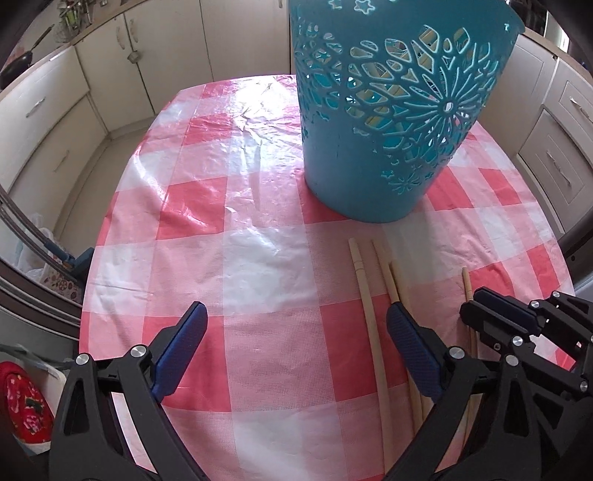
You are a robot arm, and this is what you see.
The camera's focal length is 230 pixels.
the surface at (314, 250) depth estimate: 14 cm
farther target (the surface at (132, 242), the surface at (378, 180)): the surface at (132, 242)
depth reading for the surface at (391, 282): 13 cm
